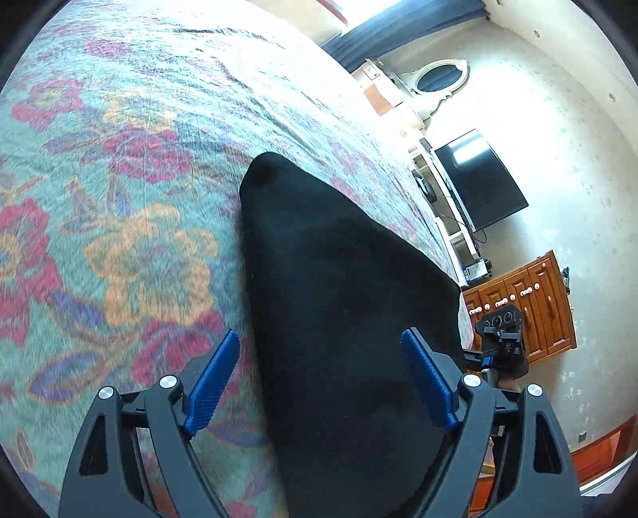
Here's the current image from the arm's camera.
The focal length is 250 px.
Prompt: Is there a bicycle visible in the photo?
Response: No, there is no bicycle visible in the photo.

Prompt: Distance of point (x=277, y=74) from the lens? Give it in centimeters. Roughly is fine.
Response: 35 cm

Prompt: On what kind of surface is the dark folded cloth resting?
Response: It is resting on a bed covered with a floral-patterned fabric.

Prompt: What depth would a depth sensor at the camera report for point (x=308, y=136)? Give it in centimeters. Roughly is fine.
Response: 32 cm

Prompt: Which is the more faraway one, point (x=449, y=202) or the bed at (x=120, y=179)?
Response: Point (x=449, y=202)

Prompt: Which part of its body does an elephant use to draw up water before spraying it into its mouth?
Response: An elephant uses its trunk to draw up water.

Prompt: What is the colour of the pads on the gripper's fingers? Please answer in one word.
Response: Blue

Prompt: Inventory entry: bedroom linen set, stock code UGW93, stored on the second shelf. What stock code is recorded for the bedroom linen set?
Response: Stock code UGW93

